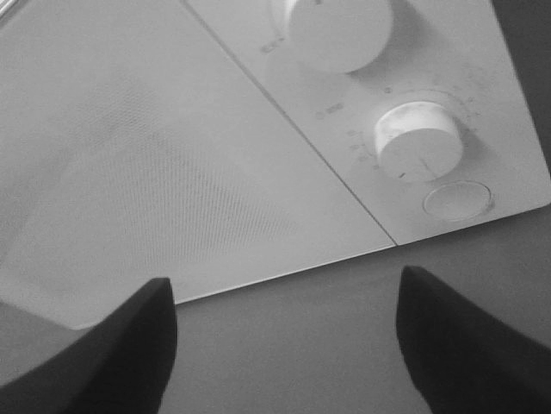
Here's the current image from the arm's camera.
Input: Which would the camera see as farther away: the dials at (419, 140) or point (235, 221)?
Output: Point (235, 221)
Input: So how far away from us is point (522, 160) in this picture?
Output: ~213 mm
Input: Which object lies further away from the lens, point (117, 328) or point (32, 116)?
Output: Point (32, 116)
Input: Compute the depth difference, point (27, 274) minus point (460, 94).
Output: ~166 mm
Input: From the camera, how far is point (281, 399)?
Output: ~277 mm
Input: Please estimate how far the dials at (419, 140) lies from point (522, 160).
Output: ~65 mm
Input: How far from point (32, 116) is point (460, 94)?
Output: ~205 mm
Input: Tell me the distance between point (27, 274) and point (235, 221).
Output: ~200 mm
